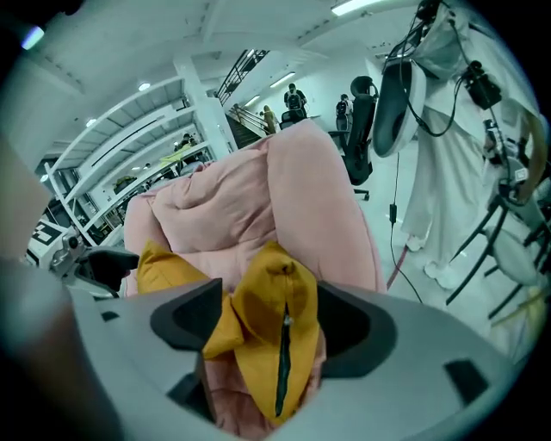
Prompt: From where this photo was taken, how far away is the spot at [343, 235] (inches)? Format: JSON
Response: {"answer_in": 6.3}

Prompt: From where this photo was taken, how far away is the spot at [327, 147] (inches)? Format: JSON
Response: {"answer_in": 7.5}

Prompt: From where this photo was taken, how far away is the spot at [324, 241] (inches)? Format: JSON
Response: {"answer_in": 7.0}

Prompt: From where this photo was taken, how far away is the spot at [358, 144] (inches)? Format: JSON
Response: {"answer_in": 31.1}

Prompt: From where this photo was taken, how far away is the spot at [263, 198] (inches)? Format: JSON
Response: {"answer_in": 11.2}

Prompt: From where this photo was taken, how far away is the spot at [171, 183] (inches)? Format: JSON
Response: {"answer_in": 12.5}

